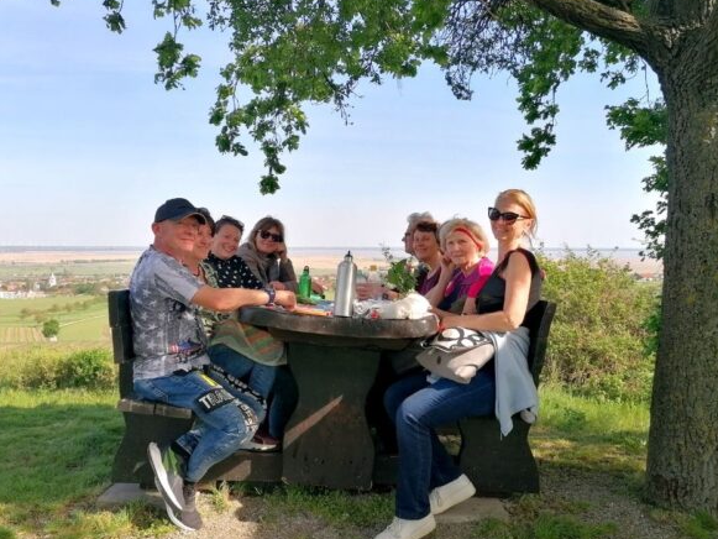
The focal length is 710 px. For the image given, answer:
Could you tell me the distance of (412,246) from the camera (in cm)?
520

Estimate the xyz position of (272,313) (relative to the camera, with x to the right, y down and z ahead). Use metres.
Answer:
(-0.41, 0.21, 3.36)

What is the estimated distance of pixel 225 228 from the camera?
16.2 ft

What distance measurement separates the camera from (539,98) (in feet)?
20.3

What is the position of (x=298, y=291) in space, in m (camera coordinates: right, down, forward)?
(-0.42, 0.15, 4.92)

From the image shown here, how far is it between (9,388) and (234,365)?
7.70 metres

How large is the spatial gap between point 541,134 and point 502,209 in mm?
2892

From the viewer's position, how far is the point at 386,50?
6069mm

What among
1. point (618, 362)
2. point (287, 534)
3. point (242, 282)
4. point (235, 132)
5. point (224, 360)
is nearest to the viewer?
point (287, 534)

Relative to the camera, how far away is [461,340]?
3435 mm

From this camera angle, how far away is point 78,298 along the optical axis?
131 feet

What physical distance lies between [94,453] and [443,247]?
2691 millimetres

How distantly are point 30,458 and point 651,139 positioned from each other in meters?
5.78

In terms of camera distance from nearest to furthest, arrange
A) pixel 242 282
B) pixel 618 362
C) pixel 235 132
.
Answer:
pixel 242 282, pixel 235 132, pixel 618 362

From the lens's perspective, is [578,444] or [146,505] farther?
[578,444]

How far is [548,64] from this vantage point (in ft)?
19.7

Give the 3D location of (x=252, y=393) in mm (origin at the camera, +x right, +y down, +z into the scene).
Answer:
(-557, 647, 3717)

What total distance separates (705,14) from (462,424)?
2547 millimetres

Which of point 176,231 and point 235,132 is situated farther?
point 235,132

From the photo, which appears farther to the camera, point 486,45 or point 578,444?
point 486,45

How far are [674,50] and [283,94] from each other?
361cm

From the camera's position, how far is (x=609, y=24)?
398 centimetres

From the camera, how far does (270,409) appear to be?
391cm
